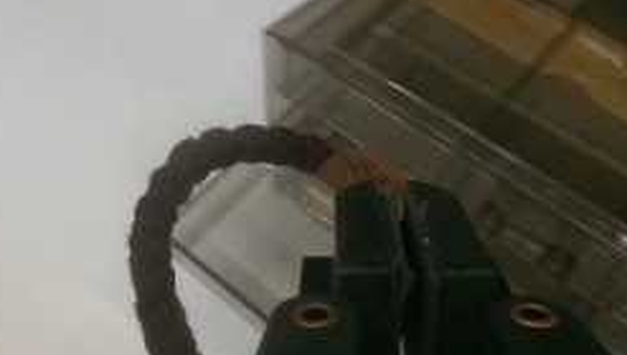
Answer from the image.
Question: How far does the camera sit from the surface at (125, 41)?
[A] 35 cm [B] 21 cm
Answer: A

Question: How far does the camera sit from the surface at (316, 120)?
[A] 37 cm [B] 13 cm [C] 22 cm
Answer: C

Question: How far does the camera sit from the surface at (531, 328)?
[A] 25 cm [B] 7 cm [C] 13 cm
Answer: B

